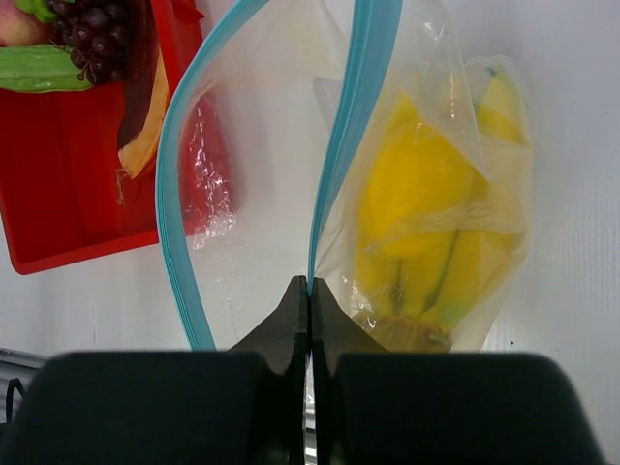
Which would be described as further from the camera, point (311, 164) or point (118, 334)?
point (118, 334)

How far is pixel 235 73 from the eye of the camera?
38.1 cm

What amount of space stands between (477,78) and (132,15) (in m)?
0.346

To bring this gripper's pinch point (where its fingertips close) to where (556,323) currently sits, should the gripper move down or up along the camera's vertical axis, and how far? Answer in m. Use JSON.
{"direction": "down", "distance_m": 0.048}

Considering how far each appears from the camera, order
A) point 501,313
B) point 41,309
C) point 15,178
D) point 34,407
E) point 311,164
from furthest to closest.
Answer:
point 41,309
point 15,178
point 311,164
point 501,313
point 34,407

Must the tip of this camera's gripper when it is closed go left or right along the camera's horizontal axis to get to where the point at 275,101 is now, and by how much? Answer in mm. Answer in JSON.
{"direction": "left", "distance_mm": 36}

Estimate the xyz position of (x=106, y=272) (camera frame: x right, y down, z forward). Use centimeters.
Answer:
(-27.0, 4.7, 48.9)

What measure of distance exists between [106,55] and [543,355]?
493mm

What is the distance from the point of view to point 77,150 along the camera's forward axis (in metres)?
0.482

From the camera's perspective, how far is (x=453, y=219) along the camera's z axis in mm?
271

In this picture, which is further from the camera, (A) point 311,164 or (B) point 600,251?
(A) point 311,164

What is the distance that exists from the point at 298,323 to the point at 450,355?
0.066 meters

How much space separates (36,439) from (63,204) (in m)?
0.540

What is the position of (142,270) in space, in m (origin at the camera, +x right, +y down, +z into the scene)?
(-0.209, 0.042, 0.463)

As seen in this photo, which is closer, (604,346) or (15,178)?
(604,346)

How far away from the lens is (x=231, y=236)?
0.406 metres

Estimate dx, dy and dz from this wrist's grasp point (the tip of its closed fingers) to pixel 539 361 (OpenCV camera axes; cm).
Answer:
(2.2, -0.8, -11.5)

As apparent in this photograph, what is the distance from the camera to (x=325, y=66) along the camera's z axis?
0.343m

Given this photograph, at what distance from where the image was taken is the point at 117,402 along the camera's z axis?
1.25 inches

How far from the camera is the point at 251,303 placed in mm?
405

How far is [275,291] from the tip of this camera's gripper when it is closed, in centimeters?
24.8

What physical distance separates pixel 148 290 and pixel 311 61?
32.3 centimetres

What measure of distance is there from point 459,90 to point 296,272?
8.48 inches

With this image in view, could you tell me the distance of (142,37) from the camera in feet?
1.274

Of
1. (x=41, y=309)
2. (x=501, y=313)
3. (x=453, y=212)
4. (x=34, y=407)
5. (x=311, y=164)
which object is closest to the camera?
(x=34, y=407)

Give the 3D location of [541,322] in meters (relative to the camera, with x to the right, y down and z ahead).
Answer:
(0.180, 0.068, 0.299)

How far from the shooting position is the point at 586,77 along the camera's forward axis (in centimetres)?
27.1
